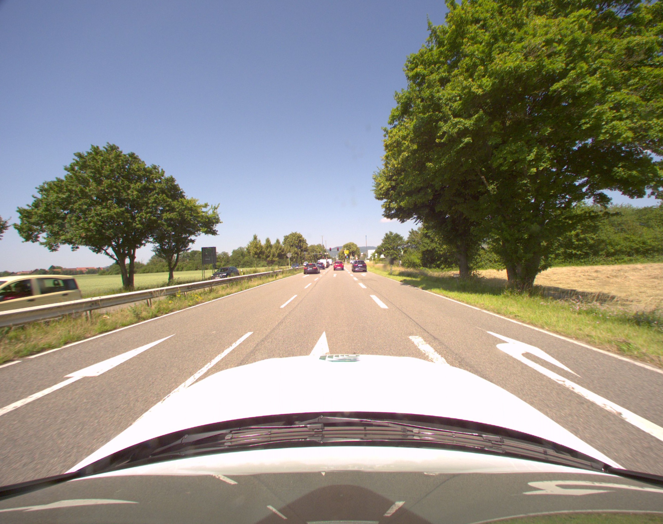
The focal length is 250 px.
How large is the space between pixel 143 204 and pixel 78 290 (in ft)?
58.7

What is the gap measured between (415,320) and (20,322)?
8244 millimetres

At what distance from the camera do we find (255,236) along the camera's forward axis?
64108 mm

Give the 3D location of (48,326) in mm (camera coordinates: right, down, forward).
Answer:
(-6891, 1569, 5944)

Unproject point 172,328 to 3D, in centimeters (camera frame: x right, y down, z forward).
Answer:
(-393, 161, 597)

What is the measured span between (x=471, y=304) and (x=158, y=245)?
30.9 metres

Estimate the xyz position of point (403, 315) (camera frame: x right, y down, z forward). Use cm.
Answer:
(183, 149, 675)

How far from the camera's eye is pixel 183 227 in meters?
26.5

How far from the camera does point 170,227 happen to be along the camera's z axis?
2377cm

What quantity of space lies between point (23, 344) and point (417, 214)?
19.6 m

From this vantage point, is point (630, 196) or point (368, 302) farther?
point (630, 196)

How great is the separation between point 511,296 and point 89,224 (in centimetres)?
2831

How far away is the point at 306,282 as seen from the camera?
18.1 meters

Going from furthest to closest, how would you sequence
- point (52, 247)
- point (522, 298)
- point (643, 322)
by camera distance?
point (52, 247), point (522, 298), point (643, 322)

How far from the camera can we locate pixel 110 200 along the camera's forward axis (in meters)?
22.8

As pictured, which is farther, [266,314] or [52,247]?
[52,247]

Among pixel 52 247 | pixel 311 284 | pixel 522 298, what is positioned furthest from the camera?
pixel 52 247

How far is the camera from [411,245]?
65.0 metres

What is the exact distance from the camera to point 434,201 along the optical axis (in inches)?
673

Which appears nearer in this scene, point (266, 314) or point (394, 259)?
point (266, 314)

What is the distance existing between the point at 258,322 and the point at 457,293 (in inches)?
311

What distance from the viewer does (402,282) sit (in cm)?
1677

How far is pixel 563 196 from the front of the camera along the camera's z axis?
31.4 ft
